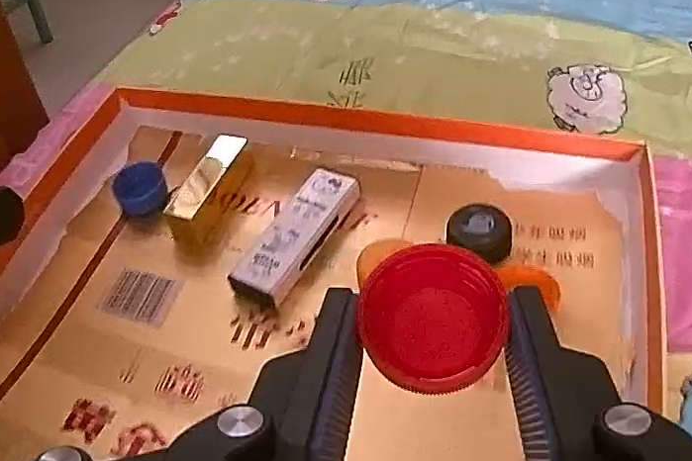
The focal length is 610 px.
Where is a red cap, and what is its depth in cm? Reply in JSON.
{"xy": [434, 307], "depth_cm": 11.5}
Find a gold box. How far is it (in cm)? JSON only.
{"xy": [192, 214], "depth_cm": 27.0}
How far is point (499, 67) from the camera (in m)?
0.39
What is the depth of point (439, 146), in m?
0.31
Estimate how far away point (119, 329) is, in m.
0.24
